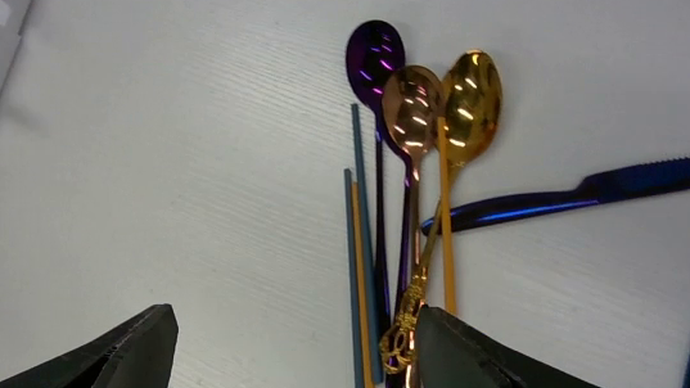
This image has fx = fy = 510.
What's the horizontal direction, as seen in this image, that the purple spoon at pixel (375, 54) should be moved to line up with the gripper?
left
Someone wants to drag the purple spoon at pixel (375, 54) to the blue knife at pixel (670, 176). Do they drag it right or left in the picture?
right
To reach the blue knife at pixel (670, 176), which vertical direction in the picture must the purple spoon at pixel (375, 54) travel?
down
